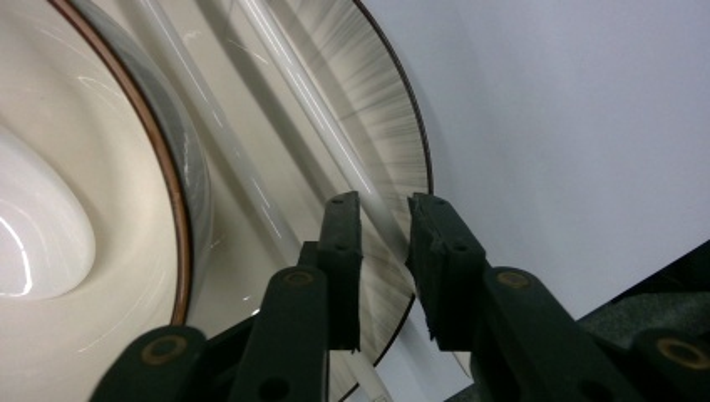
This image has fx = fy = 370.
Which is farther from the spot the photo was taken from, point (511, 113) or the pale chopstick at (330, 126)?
point (511, 113)
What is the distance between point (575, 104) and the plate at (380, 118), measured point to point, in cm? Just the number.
10.4
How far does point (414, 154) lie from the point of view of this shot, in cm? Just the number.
9.7
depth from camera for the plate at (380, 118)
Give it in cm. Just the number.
9.6
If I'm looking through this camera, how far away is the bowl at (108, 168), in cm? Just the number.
10.9
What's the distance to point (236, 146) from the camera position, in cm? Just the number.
10.4
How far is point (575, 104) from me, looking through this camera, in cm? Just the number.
15.2
